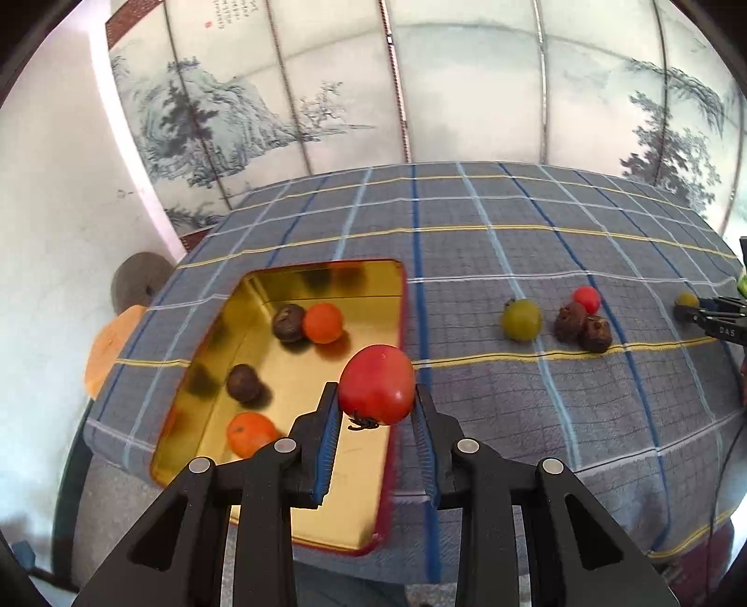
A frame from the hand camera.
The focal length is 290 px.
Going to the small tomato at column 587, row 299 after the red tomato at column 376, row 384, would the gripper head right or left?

Right

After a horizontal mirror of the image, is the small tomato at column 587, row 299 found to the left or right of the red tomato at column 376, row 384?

Left

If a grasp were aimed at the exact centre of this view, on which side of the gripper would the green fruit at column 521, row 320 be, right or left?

Right

